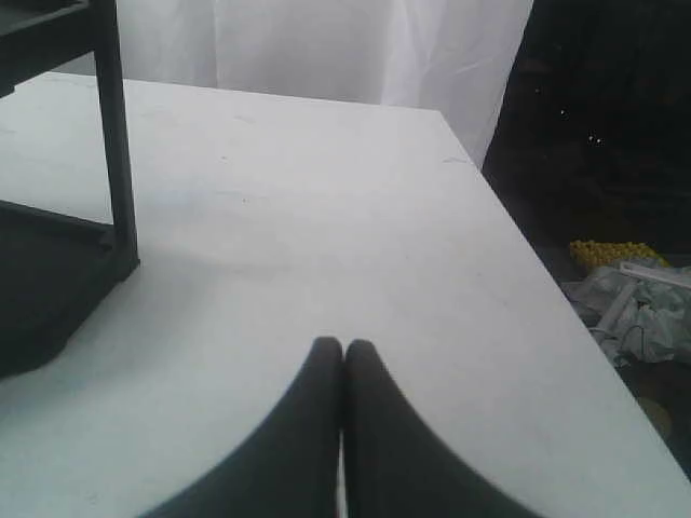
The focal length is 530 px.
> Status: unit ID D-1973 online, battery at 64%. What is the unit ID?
D-1973
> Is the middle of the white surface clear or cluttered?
Clear
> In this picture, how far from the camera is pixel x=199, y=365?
Roughly 10.7 inches
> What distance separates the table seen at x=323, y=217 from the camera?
Roughly 16.2 inches
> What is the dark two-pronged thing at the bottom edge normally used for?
Gripping and picking up objects
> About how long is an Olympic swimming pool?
50 metres
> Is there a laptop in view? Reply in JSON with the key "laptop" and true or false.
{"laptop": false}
